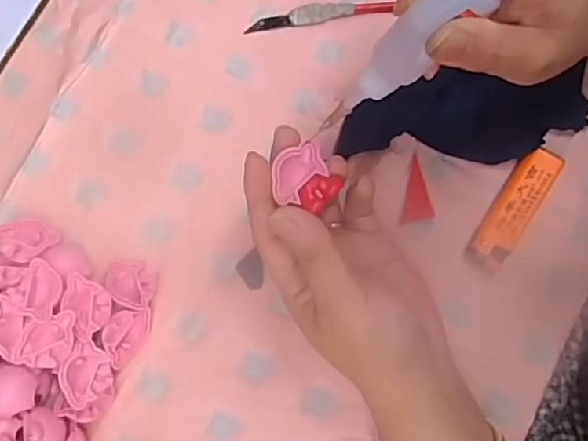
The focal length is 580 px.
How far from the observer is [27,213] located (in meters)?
0.357

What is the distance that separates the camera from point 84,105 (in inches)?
14.52

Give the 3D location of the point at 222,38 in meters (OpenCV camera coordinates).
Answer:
(-0.047, -0.120, 0.383)

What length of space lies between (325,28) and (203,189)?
0.435 ft

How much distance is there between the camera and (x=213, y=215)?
14.29 inches

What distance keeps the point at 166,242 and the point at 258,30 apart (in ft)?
0.499

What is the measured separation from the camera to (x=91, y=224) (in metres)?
0.359

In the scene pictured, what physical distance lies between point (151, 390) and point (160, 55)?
0.698ft

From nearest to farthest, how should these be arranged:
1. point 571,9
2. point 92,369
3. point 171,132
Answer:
1. point 571,9
2. point 92,369
3. point 171,132

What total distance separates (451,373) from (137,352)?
17.8cm

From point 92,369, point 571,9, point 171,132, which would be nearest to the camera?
point 571,9

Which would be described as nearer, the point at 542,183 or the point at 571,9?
the point at 571,9

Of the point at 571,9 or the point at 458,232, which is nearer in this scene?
the point at 571,9

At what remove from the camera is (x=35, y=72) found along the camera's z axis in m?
0.376

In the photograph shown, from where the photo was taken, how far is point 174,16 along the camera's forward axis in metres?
0.385

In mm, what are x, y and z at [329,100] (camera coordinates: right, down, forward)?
(23, -78, 375)

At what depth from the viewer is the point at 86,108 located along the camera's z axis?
36.9 centimetres

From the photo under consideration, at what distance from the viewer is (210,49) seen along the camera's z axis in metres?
0.383

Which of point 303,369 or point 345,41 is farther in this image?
point 345,41

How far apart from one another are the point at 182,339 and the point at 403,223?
150 mm

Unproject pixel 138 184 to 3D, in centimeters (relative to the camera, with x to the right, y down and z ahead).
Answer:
(-9.9, -2.3, 36.7)

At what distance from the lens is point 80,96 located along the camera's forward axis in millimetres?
370

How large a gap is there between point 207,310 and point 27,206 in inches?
5.12
